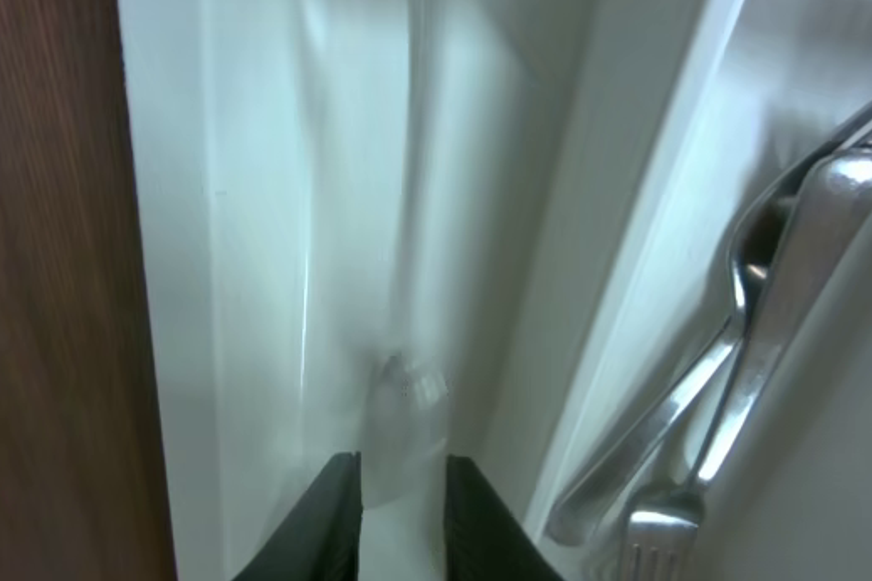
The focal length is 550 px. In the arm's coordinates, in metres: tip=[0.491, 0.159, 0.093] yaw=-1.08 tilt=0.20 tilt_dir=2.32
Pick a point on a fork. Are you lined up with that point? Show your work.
Fork: pixel (850, 178)
Going straight down, the gripper lands at: (452, 259)
Gap right in the image ≈ 0.102 m
Gap up in the image ≈ 0.034 m
Image right, in the arm's axes = (cos(yaw), sin(yaw)) = (cos(-1.08), sin(-1.08)) = (0.471, -0.882)
Image up, in the arm's axes = (-sin(yaw), cos(yaw)) = (0.882, 0.471)
Move = gap right × image right + gap up × image up = 0.102 × (0.471, -0.882) + 0.034 × (0.882, 0.471) = (0.078, -0.074) m
Target = tip + move = (0.491, 0.159) + (0.078, -0.074) = (0.569, 0.085) m
Length of the move = √(0.078² + (-0.074)²) = 0.108 m
Lined up (within 0.02 m)? 0.108 ≥ 0.02, so no
